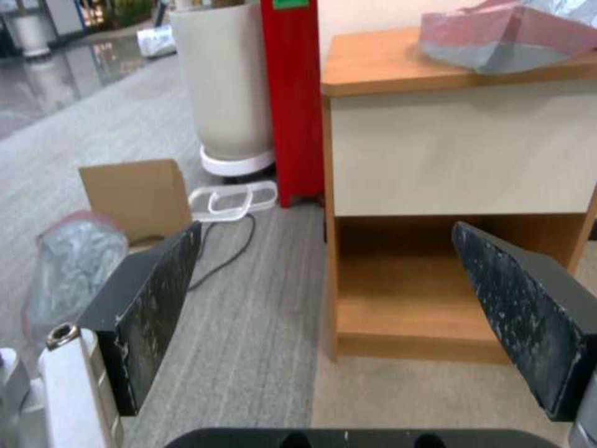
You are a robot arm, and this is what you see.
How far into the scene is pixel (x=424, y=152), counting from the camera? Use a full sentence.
The distance between the lens and pixel (x=424, y=152) is 43 centimetres.

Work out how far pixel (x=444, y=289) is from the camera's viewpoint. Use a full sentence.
From the lens, pixel (x=444, y=289) is about 66 centimetres away.

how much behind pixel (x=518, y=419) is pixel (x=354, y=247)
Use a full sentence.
The additional distance from the camera to pixel (x=354, y=247), beyond pixel (x=518, y=419), is 25 centimetres.

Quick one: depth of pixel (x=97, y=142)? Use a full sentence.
The camera sees pixel (x=97, y=142) at a depth of 176 centimetres.

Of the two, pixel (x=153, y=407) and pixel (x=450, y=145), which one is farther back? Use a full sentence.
Between pixel (x=450, y=145) and pixel (x=153, y=407), the one that lies farther from the camera is pixel (x=153, y=407).

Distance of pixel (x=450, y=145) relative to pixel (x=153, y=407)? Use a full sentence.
A string stretched from pixel (x=153, y=407) to pixel (x=450, y=145) would measure 65 centimetres.

